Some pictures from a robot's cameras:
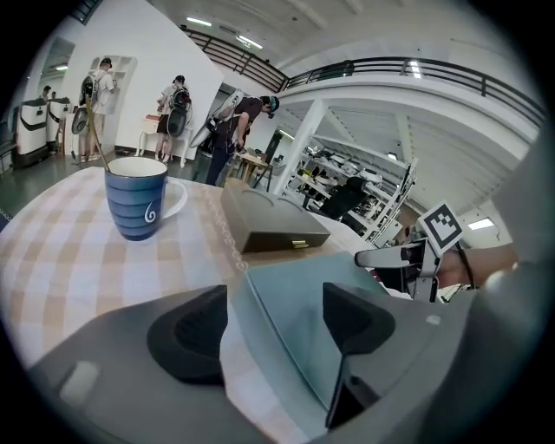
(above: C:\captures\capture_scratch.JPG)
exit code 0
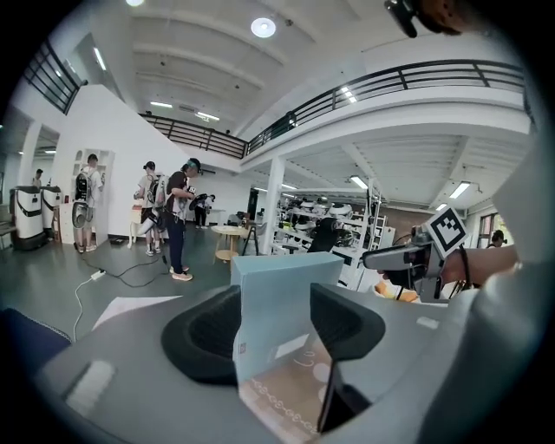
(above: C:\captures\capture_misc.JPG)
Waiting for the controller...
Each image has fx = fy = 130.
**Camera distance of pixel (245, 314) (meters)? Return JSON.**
{"value_m": 0.17}

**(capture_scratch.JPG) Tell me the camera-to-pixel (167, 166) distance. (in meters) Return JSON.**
{"value_m": 1.88}

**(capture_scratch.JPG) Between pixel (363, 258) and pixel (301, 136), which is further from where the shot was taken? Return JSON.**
{"value": "pixel (301, 136)"}

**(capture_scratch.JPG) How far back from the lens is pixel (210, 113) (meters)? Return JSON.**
{"value_m": 3.41}

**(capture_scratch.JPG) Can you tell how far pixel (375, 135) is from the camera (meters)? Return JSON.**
{"value_m": 2.48}

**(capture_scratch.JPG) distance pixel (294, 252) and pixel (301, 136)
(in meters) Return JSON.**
{"value_m": 2.73}

